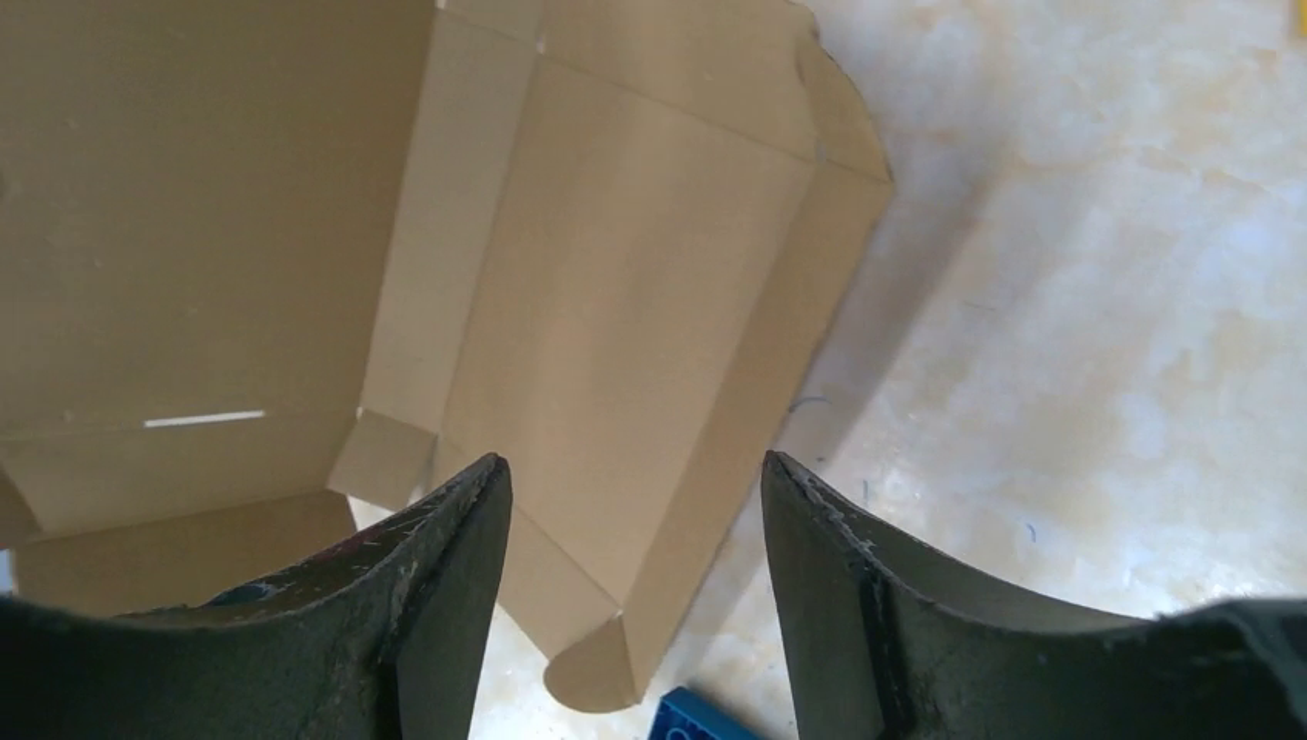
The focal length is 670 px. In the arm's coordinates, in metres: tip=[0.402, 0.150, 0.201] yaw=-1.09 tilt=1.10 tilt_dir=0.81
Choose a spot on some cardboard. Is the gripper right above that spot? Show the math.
Cardboard: at (319, 293)
Going straight down, the gripper lands at: (856, 466)
Offset right in the picture ≈ -0.268 m
Offset up in the picture ≈ 0.094 m
Picture right, in the arm's axes = (cos(yaw), sin(yaw)) = (cos(-1.09), sin(-1.09)) = (0.462, -0.887)
Picture up, in the arm's axes = (-sin(yaw), cos(yaw)) = (0.887, 0.462)
Move = offset right × picture right + offset up × picture up = -0.268 × (0.462, -0.887) + 0.094 × (0.887, 0.462) = (-0.040, 0.281) m
Goal = tip + move = (0.402, 0.150) + (-0.040, 0.281) = (0.362, 0.431) m
Length of the move = √((-0.040)² + 0.281²) = 0.284 m
Lined up (within 0.02 m)? 0.284 ≥ 0.02, so no
